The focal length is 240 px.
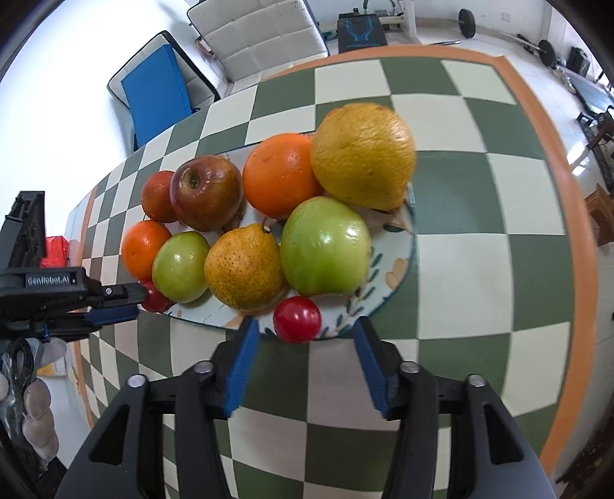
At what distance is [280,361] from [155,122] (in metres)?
0.963

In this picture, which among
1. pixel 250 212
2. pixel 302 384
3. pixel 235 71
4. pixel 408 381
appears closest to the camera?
pixel 408 381

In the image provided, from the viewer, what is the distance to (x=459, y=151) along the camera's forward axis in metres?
0.154

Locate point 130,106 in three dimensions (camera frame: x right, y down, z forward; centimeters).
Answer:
(-72.3, -63.9, 61.4)

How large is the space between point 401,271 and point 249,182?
11.4 cm

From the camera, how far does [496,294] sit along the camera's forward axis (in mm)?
130

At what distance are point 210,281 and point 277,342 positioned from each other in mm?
75

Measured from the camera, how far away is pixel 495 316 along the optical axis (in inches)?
5.03

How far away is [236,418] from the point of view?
0.591 feet

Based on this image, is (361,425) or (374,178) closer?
(374,178)

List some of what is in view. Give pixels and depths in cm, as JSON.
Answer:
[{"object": "speckled pear", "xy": [244, 267], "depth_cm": 13.6}, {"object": "small red fruit", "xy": [296, 319], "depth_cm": 12.9}, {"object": "dark red apple", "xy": [207, 192], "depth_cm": 15.7}, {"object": "patterned oval plate", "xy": [399, 246], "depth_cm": 13.9}, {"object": "big yellow citrus", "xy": [363, 156], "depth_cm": 10.4}]

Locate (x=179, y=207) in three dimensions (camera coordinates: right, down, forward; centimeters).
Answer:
(-9.7, -4.1, 16.2)

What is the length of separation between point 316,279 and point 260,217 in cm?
9.6

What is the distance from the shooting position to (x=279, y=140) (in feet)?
0.478

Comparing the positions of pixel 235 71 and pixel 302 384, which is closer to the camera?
pixel 302 384

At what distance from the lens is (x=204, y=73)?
742mm

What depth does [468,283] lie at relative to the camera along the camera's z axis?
140mm

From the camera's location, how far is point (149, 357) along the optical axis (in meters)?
0.231
